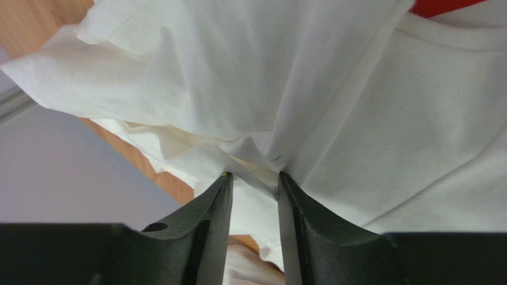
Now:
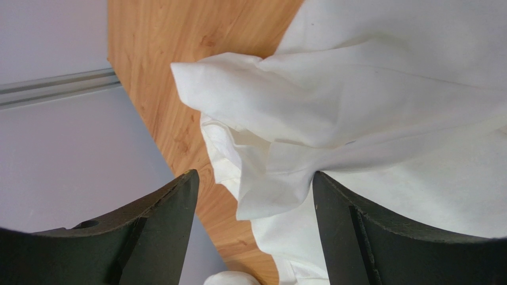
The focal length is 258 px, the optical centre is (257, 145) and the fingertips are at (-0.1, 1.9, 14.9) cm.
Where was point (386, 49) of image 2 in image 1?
out of view
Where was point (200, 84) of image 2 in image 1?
[39, 84]
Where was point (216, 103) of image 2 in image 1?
[68, 102]
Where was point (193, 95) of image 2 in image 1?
[44, 98]
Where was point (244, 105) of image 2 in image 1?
[91, 96]
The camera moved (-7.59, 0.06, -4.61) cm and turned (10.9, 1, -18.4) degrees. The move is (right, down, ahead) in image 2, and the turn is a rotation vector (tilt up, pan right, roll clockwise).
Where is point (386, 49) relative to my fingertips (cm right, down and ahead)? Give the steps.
In image 1: out of view, so can't triangulate
Depth ≈ 13.6 cm
Right of the camera = (x - centre x) * depth / focal length = (386 - 257) * 13.6 / 258 = 6.8 cm
Down from the camera = (y - centre y) * depth / focal length = (49 - 145) * 13.6 / 258 = -5.1 cm
From the fingertips = (right, down, depth) - fingertips = (6.8, -5.1, 13.6) - (-0.1, 1.9, 14.9) = (6.9, -7.0, -1.3) cm
Between the fingers? no
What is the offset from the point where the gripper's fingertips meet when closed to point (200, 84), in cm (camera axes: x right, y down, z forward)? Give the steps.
In image 1: (39, 84)
Lens distortion: small
With the camera's turn undone = (39, 84) rotated by (-10.9, -1, 18.4) degrees = (64, 70)
Shift in x = 64 - 200 = -136 px
Pixels from centre = 64 - 257 = -193 px
Depth = (focal length * move right - pixels from centre * move ahead) / shift = (258 * (-7.59) - (-193) * (-4.61)) / (-136) = (-1958.22 - 889.73) / (-136) = -2847.95 / (-136) = 20.9 cm
Right of the camera = (x - centre x) * depth / focal length = (200 - 257) * 20.9 / 258 = -4.6 cm
Down from the camera = (y - centre y) * depth / focal length = (84 - 145) * 20.9 / 258 = -4.9 cm
From the fingertips = (right, down, depth) - fingertips = (-4.6, -4.9, 20.9) - (-0.1, 1.9, 14.9) = (-4.5, -6.8, 6.0) cm
Between the fingers? no
